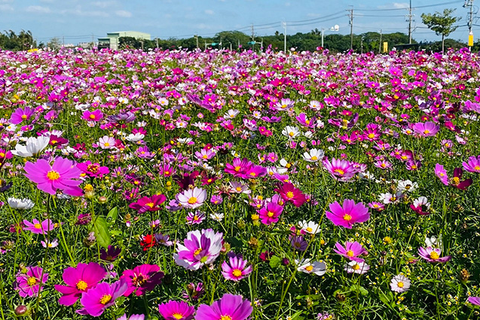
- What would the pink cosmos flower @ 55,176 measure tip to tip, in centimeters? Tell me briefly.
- A ruler laid along the pink cosmos flower @ 55,176 would read about 7.8cm.
